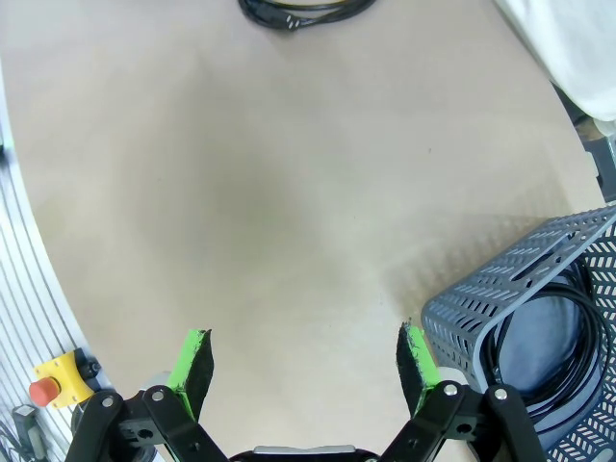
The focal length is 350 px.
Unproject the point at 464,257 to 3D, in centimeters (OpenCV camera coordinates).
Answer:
(15.1, 1.8, 31.1)

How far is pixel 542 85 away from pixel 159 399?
45.5 cm

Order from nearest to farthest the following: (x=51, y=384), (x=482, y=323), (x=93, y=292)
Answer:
(x=482, y=323) → (x=93, y=292) → (x=51, y=384)

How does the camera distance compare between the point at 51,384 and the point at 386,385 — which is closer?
the point at 386,385

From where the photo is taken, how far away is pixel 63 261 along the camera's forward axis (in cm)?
29.6

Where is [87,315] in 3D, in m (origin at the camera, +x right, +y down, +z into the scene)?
(-0.222, 0.077, 0.297)

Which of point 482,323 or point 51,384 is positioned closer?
point 482,323

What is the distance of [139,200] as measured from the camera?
0.986 ft

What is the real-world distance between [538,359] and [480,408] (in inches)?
12.48

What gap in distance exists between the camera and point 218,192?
303 mm

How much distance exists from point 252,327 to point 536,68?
1.409 feet

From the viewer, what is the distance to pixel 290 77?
0.306 m

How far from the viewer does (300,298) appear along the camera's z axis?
1.002 feet

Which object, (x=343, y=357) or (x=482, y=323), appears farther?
(x=343, y=357)

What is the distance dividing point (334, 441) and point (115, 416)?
0.286 m

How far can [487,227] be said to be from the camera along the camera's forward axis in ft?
1.025

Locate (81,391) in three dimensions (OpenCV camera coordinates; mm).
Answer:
(-325, 220, 392)

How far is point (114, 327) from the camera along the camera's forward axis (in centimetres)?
29.9

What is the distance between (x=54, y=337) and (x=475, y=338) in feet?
1.869

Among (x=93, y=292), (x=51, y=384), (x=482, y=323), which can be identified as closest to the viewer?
(x=482, y=323)

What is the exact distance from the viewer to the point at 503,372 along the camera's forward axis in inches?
12.15

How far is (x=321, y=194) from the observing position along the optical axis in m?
0.307

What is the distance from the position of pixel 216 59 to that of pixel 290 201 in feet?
0.532
